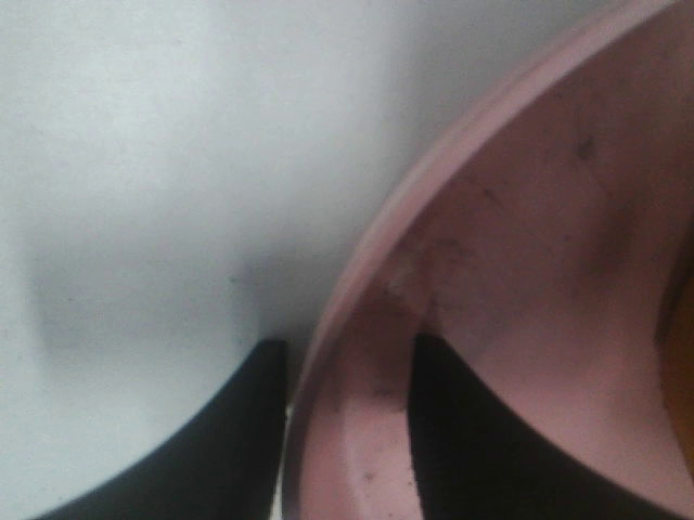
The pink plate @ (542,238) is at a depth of 0.10 meters.
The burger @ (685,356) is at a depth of 0.11 meters.
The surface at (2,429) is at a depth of 0.12 meters.
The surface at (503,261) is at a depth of 0.10 meters.
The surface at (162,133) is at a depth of 0.10 meters.
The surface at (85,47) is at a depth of 0.09 meters.
